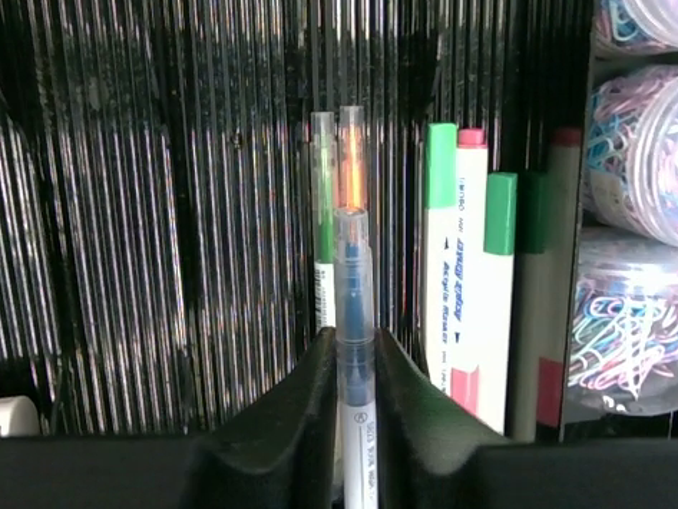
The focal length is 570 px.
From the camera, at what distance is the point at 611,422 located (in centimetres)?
25.0

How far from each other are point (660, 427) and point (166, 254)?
0.229m

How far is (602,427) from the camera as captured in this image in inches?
9.87

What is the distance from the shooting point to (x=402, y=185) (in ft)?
0.671

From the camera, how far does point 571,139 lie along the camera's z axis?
0.591 feet

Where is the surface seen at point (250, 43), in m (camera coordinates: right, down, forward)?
(-0.029, -0.070, 0.188)

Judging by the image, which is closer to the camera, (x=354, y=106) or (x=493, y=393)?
(x=354, y=106)

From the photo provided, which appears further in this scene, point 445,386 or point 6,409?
point 445,386

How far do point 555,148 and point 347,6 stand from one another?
85 millimetres

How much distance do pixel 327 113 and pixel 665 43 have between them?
0.109m

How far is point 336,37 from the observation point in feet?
0.625

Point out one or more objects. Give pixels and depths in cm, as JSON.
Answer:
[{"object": "orange pen", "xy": [351, 168], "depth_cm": 19.7}, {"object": "thin blue pen", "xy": [353, 291], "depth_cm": 13.4}]

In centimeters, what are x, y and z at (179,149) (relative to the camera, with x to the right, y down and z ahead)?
(-5.4, -3.5, 19.3)

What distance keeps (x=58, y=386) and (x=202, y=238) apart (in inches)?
2.96

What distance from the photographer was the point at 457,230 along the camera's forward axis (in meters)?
0.205

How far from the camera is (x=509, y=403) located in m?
0.227

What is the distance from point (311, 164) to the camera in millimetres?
198

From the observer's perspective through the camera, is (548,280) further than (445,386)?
No
